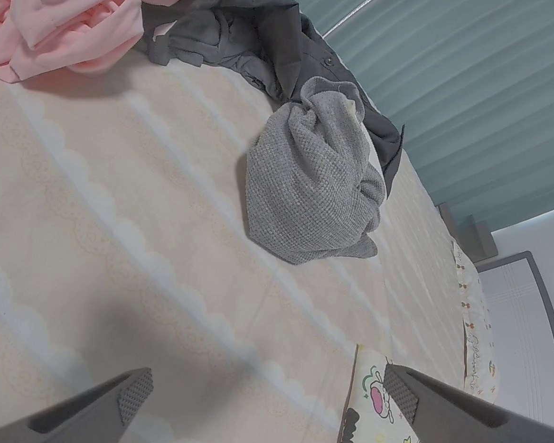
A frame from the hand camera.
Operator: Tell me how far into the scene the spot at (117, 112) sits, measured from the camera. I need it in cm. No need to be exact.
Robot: 16 cm
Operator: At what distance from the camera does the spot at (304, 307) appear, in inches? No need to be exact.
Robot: 9 in
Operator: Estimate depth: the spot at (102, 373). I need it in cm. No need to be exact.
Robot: 9 cm
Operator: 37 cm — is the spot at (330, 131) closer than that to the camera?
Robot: yes
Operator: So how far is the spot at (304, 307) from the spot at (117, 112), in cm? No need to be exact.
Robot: 23 cm
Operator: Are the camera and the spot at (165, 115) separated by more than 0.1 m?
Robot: yes
